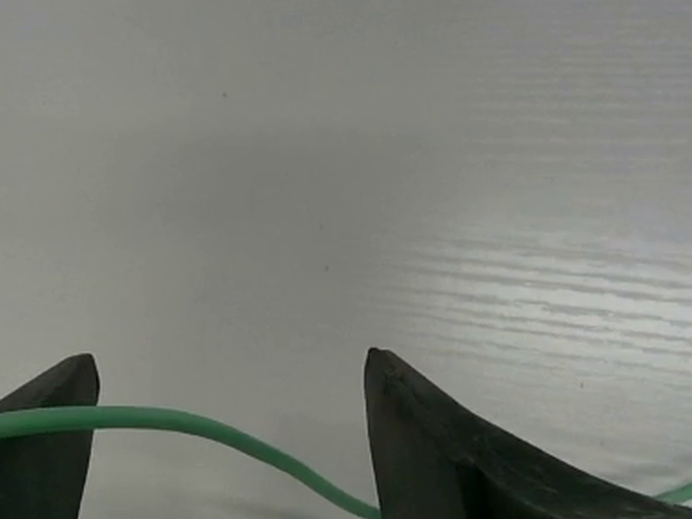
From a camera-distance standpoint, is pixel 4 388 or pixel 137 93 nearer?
pixel 4 388

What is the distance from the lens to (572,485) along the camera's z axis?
0.083 metres

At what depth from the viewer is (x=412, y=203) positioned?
0.217 metres

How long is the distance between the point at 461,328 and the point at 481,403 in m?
0.021

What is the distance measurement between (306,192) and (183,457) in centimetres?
8.8

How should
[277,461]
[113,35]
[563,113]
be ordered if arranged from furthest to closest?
[113,35]
[563,113]
[277,461]

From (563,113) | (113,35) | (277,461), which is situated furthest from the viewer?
(113,35)

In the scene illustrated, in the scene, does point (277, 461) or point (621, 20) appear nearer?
point (277, 461)

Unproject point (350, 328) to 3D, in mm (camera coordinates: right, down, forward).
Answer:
(1, 20, 210)

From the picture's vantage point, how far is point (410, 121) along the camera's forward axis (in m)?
0.224

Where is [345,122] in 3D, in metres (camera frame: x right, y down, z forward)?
(-0.001, -0.042, 0.227)

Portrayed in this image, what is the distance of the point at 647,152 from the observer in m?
0.213

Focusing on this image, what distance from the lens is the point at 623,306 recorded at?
0.665 ft

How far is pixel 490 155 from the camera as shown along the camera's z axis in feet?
0.716

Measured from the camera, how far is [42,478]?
104 mm

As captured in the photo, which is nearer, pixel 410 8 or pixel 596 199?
pixel 596 199

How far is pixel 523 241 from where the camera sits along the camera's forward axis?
0.690ft

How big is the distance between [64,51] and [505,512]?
232 millimetres

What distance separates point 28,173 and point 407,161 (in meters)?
0.128

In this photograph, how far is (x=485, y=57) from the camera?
0.743 ft

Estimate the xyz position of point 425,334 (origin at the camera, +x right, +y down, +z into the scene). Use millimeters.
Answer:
(22, 21, 207)

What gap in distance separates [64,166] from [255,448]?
4.55 inches

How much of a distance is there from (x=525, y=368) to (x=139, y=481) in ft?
0.377
